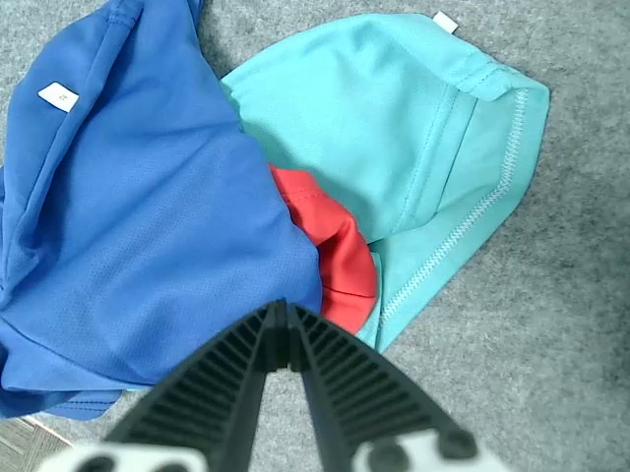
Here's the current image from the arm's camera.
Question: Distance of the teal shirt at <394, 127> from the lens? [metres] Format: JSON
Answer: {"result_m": 0.223}

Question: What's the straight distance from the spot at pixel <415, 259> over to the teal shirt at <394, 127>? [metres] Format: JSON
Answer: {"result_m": 0.067}

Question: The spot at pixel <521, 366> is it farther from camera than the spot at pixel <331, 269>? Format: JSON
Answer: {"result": true}

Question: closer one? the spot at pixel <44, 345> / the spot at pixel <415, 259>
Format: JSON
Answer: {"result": "spot at pixel <44, 345>"}

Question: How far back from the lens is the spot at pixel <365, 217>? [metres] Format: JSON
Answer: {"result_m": 0.221}

